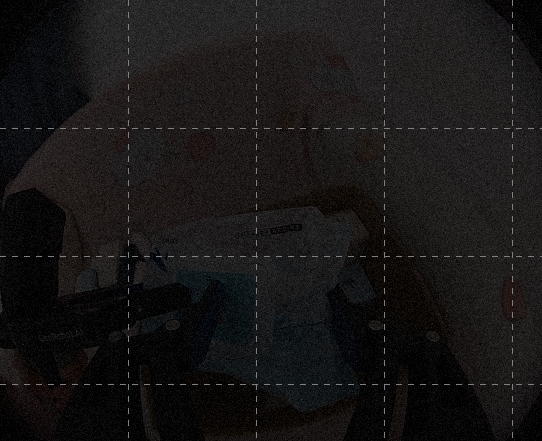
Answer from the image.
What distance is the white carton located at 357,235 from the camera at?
25.7 centimeters
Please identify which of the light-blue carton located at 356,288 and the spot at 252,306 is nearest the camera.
the spot at 252,306
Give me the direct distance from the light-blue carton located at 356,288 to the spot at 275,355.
20.7 centimeters
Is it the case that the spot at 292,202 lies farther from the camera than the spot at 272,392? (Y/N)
Y
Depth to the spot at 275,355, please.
9.7 centimeters
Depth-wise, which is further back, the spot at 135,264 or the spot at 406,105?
the spot at 135,264
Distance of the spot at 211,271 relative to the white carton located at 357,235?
19.7 centimeters
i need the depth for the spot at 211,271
12.9 centimeters
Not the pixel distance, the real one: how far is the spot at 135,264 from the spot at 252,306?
45.4 centimeters
